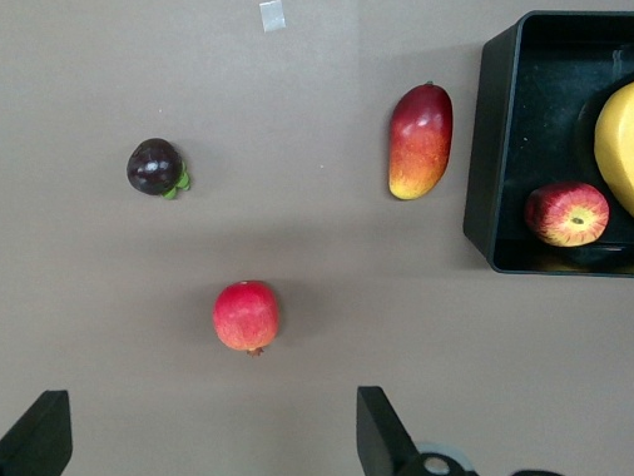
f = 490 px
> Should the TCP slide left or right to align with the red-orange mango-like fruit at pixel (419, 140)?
right
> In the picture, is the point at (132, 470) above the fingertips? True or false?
false
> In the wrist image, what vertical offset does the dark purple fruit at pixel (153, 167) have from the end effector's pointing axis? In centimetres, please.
8.3 cm up
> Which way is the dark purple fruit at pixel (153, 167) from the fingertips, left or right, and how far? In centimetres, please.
8.9 cm left
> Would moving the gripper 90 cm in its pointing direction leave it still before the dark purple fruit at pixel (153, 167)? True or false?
false
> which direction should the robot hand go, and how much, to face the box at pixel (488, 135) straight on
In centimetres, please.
25.3 cm right / 11.4 cm up
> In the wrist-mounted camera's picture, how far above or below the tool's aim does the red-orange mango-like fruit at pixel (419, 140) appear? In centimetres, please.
10.9 cm up
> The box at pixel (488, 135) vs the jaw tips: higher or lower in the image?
higher
